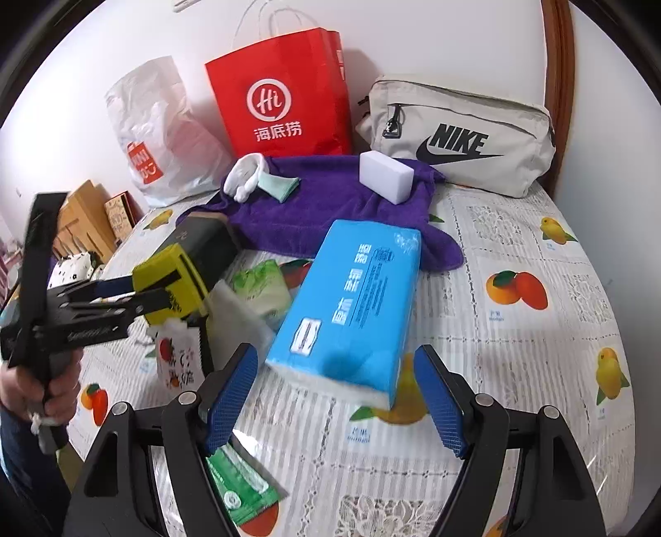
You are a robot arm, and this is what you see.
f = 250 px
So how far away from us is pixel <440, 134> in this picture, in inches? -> Roughly 12.8 in.
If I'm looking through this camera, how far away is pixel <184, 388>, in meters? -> Roughly 0.182 m.
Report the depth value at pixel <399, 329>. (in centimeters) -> Roughly 16.5 cm.
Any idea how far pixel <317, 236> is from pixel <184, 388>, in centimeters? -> Roughly 20.8 cm.
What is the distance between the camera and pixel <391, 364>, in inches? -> Roughly 5.9 in.
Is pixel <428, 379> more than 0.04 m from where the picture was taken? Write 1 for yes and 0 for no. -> 1
